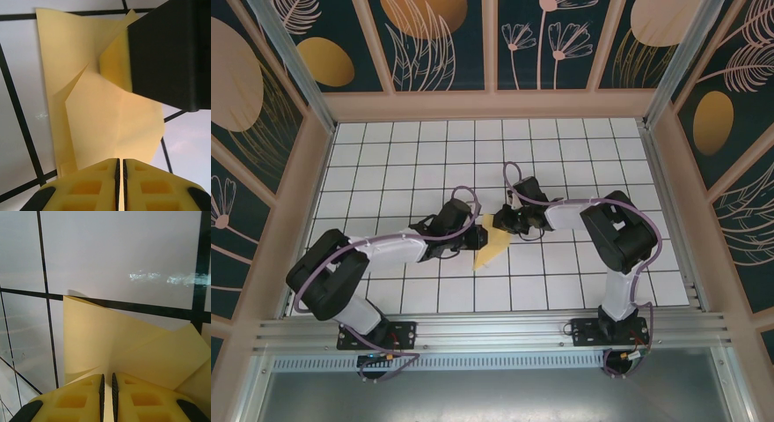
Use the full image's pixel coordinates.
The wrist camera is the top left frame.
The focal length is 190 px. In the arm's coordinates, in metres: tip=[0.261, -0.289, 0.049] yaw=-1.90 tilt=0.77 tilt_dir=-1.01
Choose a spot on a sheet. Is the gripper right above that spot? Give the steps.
Sheet: at (106, 117)
Where the gripper would land: (89, 154)
Error right in the image ≈ 0.013 m
Error up in the image ≈ 0.026 m
Image right, in the arm's axes = (cos(yaw), sin(yaw)) = (cos(-1.90), sin(-1.90)) = (-0.323, -0.946)
Image up, in the arm's axes = (-sin(yaw), cos(yaw)) = (0.946, -0.323)
Move = error right × image right + error up × image up = 0.013 × (-0.323, -0.946) + 0.026 × (0.946, -0.323) = (0.020, -0.021) m
Target = tip + move = (0.261, -0.289) + (0.020, -0.021) = (0.281, -0.310) m
Length of the move = √(0.020² + (-0.021)²) = 0.029 m
Lined up (within 0.02 m)? 0.029 ≥ 0.02, so no
